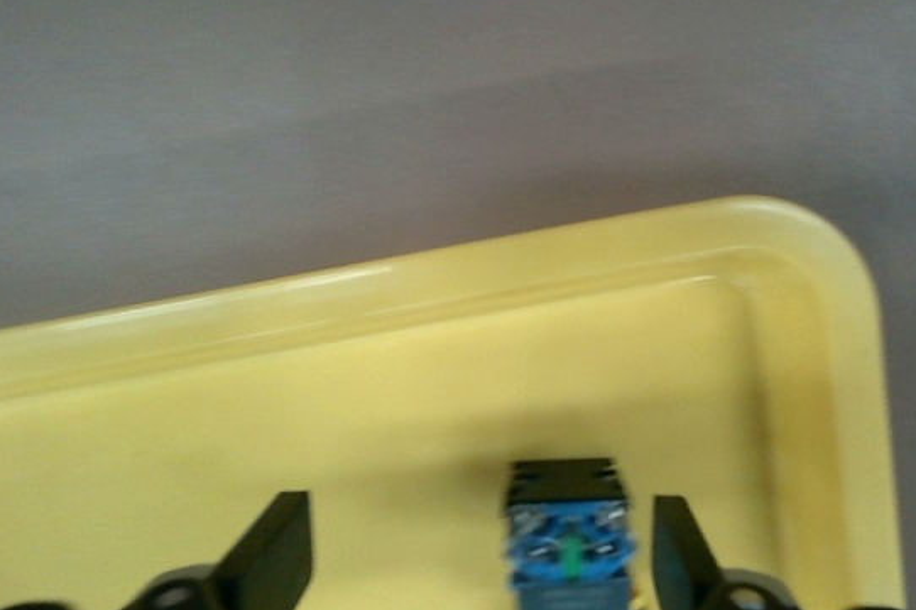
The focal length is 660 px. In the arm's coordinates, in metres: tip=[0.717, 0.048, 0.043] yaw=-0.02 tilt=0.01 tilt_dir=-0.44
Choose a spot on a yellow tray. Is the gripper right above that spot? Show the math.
Yellow tray: at (693, 343)
Going straight down, the gripper lands at: (495, 447)
Gap right in the image ≈ 0.062 m
Gap up in the image ≈ 0.033 m
Image right, in the arm's axes = (cos(yaw), sin(yaw)) = (cos(-0.02), sin(-0.02)) = (1.000, -0.020)
Image up, in the arm's axes = (-sin(yaw), cos(yaw)) = (0.020, 1.000)
Move = gap right × image right + gap up × image up = 0.062 × (1.000, -0.020) + 0.033 × (0.020, 1.000) = (0.063, 0.032) m
New position = tip + move = (0.717, 0.048) + (0.063, 0.032) = (0.780, 0.080) m
Length of the move = √(0.063² + 0.032²) = 0.071 m
Lined up (within 0.02 m)? 0.071 ≥ 0.02, so no
